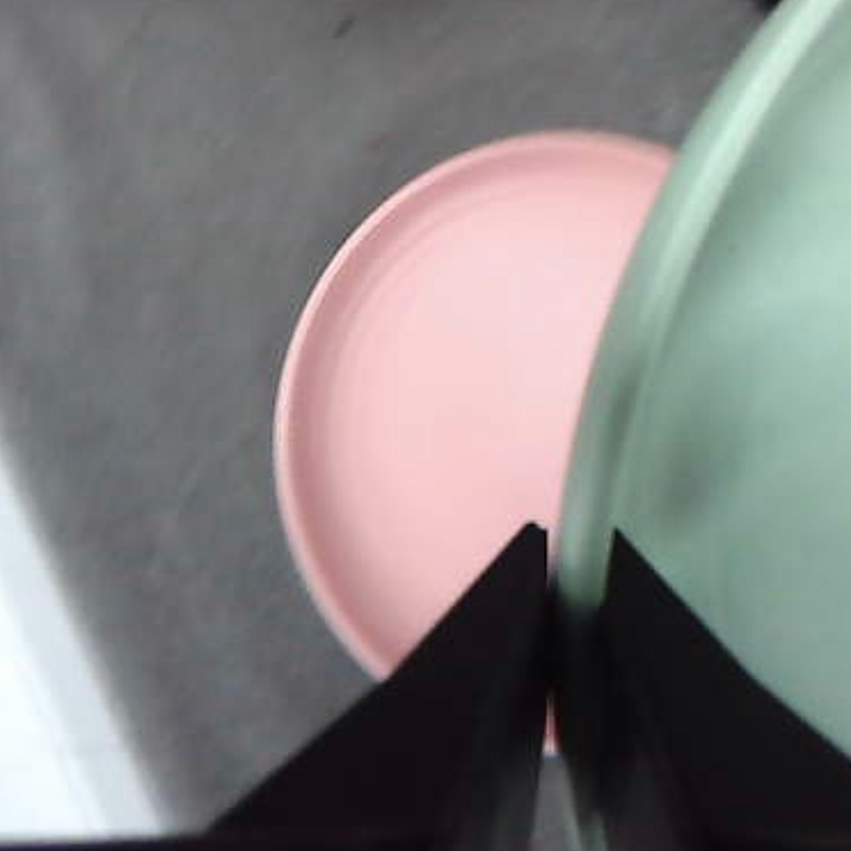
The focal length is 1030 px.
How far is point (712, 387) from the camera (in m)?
0.144
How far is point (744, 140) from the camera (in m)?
0.101
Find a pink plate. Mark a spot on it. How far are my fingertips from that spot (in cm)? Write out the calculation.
Where the fingertips would meet: pixel (571, 557), depth ≈ 12.3 cm
Pink plate: pixel (449, 323), depth ≈ 35.8 cm
Ahead = object depth - fingertip depth = 35.8 - 12.3 = 23.5 cm
Right of the fingertips ≈ -4.0 cm
Down from the fingertips ≈ -2.5 cm
Straight-line distance = √(ahead² + right² + down²) = √(23.5² + (-4.0)² + (-2.5)²) = 24.0 cm
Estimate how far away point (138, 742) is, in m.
0.315
